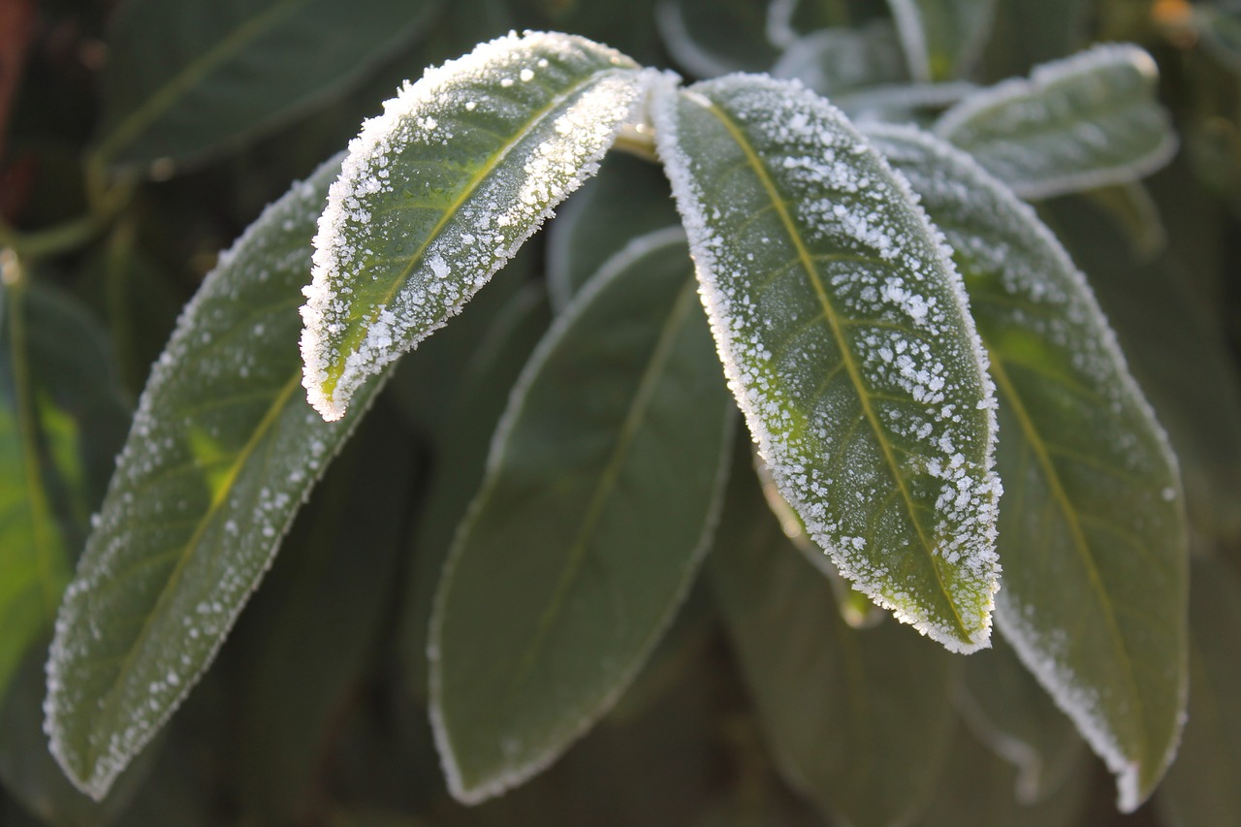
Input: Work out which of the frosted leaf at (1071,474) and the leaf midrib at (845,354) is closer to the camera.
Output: the leaf midrib
